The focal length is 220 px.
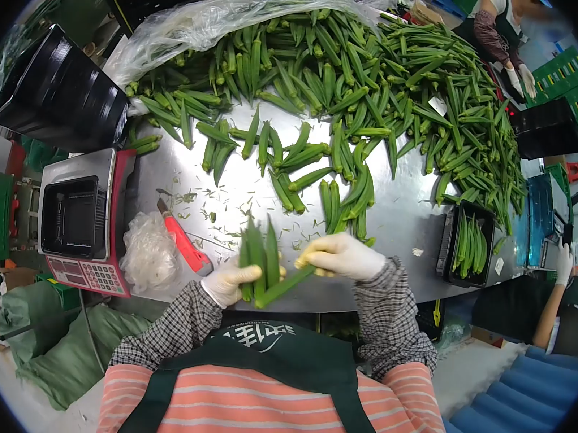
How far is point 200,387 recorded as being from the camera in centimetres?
15.6

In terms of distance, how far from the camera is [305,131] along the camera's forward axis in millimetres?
448

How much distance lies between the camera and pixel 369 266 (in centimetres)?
28.1

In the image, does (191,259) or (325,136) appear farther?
(325,136)

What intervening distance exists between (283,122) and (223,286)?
365 mm

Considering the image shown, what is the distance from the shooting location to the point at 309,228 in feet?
1.467

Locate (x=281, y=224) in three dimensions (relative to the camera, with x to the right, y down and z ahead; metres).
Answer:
(-0.015, 0.016, 0.446)

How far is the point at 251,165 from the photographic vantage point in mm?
451

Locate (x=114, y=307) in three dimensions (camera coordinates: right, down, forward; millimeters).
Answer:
(-1258, 650, 1119)

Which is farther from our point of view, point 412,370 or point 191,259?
point 191,259

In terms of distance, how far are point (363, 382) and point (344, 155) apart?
41.7cm

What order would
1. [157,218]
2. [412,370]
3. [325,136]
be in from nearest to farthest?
[412,370], [157,218], [325,136]

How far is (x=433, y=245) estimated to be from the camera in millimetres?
473

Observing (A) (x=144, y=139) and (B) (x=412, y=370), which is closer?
(B) (x=412, y=370)

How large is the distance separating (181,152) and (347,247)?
15.55 inches

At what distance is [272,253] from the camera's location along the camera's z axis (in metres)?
0.344

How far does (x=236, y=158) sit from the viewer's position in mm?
450

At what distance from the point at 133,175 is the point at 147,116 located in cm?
15.2

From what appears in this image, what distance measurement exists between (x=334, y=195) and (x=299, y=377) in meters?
0.343

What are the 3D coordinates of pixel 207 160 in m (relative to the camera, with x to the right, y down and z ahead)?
(-0.165, -0.114, 0.419)

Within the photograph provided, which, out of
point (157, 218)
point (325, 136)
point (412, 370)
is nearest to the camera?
point (412, 370)

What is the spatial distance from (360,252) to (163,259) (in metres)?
0.357

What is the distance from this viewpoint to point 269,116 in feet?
1.528
